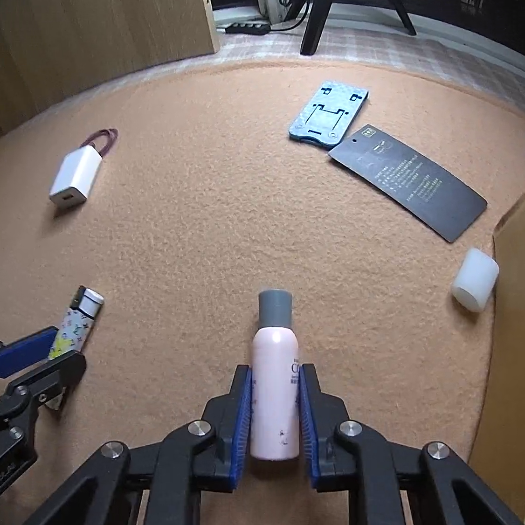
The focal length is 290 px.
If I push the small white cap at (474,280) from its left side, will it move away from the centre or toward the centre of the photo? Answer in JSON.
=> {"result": "away from the centre"}
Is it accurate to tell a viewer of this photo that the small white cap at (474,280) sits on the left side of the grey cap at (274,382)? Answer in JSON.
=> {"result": "no"}
